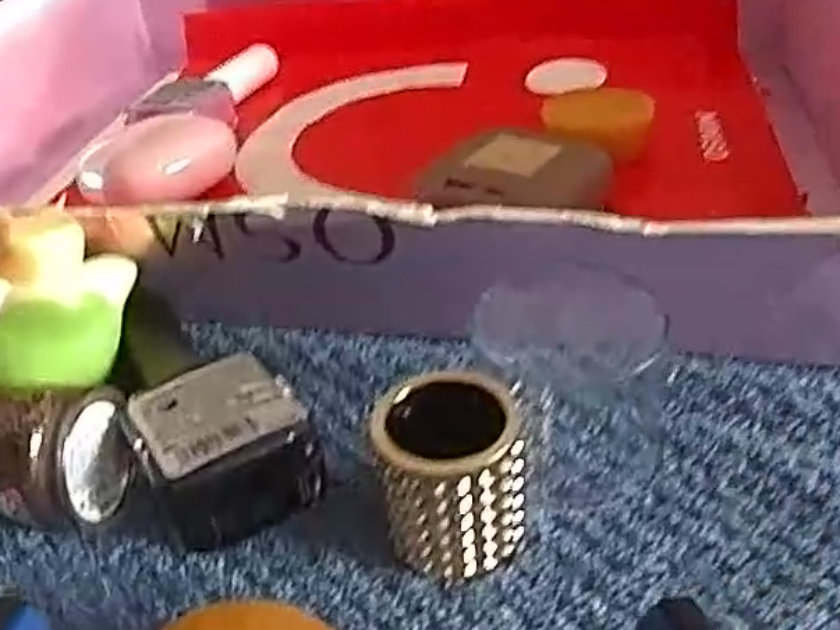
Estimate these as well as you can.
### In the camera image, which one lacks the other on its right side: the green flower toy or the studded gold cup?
The studded gold cup

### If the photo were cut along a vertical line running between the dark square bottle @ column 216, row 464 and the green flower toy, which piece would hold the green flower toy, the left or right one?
Left

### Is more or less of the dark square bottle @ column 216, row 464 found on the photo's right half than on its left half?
Less

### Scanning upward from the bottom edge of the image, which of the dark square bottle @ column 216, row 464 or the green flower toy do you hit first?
The dark square bottle

